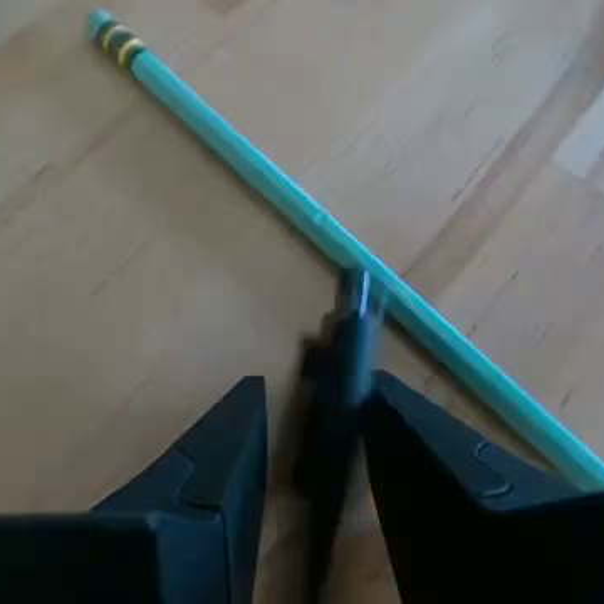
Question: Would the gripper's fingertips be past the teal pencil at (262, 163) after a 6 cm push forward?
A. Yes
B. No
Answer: A. Yes

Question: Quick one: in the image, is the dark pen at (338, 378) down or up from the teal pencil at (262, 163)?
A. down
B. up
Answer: A. down

